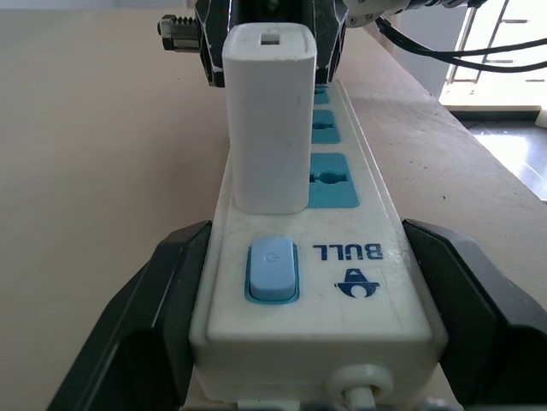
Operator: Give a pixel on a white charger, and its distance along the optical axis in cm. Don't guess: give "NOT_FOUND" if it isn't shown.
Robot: [269, 120], 8 cm
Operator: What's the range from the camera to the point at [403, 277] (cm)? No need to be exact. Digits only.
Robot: 8
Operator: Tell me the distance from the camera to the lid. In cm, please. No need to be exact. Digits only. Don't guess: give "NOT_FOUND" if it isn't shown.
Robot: NOT_FOUND
